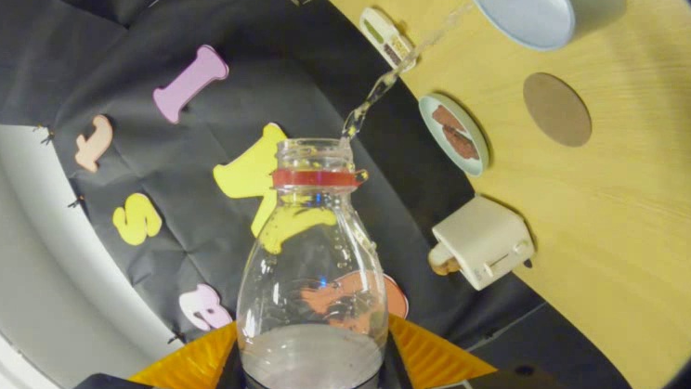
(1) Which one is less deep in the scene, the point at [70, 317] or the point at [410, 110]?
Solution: Comparing the point at [70, 317] and the point at [410, 110], the smaller distance from the camera belongs to the point at [410, 110].
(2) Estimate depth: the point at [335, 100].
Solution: Judging by eye, the point at [335, 100] is 77.4 centimetres from the camera.
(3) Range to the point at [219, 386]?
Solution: In this image, the depth of the point at [219, 386] is roughly 7.5 centimetres.
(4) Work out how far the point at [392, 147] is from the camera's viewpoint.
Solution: The point at [392, 147] sits 77.3 centimetres from the camera.
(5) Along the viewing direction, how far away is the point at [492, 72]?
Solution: The camera is separated from the point at [492, 72] by 32.0 centimetres.
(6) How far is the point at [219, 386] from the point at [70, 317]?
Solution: The point at [70, 317] lies at a distance from the point at [219, 386] of about 173.3 centimetres.
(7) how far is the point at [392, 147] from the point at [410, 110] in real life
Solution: The Euclidean distance from the point at [410, 110] to the point at [392, 147] measures 12.2 centimetres.
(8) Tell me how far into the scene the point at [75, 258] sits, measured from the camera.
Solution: The image puts the point at [75, 258] at a depth of 113.4 centimetres.
